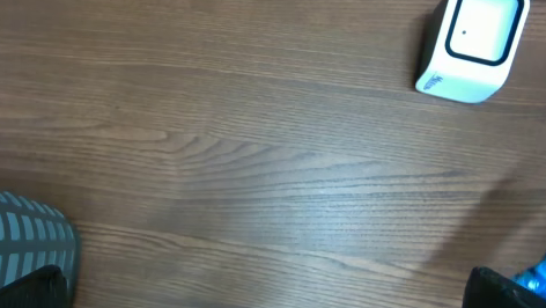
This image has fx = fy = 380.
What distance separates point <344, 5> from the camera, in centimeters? 51.3
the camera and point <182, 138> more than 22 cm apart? Yes
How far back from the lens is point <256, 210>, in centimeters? 45.5
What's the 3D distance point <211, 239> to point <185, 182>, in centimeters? 7.5
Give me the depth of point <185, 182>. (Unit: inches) 18.0
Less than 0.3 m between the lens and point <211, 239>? No
